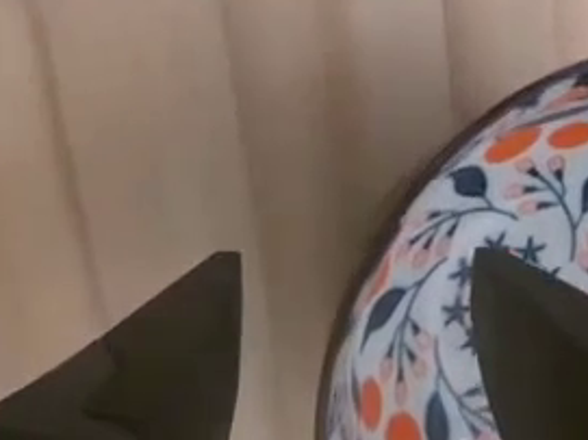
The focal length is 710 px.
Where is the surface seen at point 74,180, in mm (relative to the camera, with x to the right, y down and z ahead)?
(-45, -8, 144)

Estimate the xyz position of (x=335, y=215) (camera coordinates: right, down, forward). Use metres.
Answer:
(0.009, -0.001, 0.161)

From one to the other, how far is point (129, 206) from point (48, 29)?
39 mm

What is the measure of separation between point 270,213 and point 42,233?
48 millimetres

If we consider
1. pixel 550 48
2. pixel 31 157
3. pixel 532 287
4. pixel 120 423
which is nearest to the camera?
pixel 120 423

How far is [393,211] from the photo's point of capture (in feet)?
0.54

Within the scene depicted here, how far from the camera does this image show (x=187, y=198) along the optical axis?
5.95 inches

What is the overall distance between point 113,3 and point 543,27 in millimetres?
99

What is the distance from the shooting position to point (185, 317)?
7.9 cm

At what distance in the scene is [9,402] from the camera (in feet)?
0.20

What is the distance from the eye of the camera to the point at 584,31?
16.7 centimetres

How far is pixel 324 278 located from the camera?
0.16m

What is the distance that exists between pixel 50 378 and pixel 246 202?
0.09m

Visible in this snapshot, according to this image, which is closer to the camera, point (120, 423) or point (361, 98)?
point (120, 423)

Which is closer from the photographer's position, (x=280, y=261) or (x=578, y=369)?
(x=578, y=369)

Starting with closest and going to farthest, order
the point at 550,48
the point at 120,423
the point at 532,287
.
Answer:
1. the point at 120,423
2. the point at 532,287
3. the point at 550,48

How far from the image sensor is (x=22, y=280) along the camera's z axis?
14.6 centimetres

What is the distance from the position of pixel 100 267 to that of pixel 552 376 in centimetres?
9.8

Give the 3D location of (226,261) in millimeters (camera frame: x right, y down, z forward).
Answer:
(-9, 5, 98)

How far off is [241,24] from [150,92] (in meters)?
0.02

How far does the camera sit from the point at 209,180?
0.497 ft

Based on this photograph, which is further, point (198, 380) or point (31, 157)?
point (31, 157)

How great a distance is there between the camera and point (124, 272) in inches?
5.96
